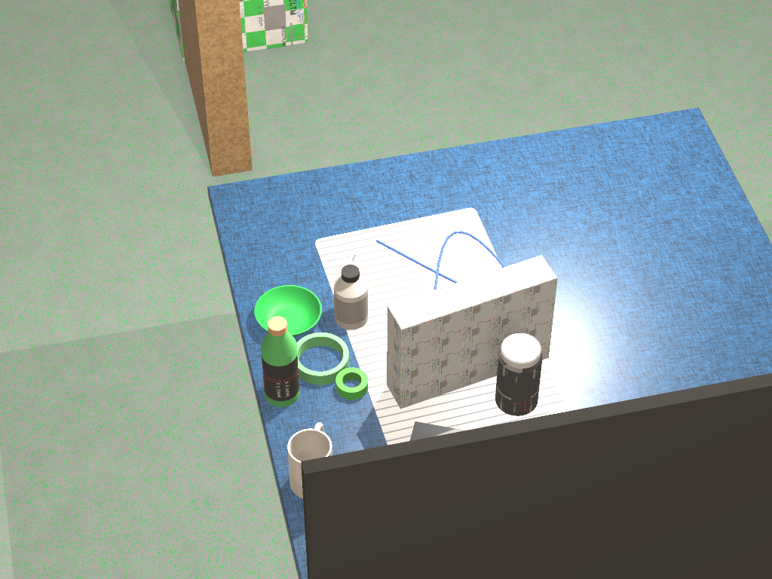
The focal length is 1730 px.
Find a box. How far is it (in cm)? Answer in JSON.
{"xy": [466, 329], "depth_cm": 272.4}
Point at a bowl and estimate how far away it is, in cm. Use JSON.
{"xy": [289, 307], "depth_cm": 294.5}
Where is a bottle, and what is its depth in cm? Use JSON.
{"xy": [280, 364], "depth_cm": 272.5}
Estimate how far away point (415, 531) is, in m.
2.27
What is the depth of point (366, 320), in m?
2.92
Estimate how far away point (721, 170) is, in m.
3.18
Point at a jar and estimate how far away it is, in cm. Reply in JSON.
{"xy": [519, 374], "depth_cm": 270.6}
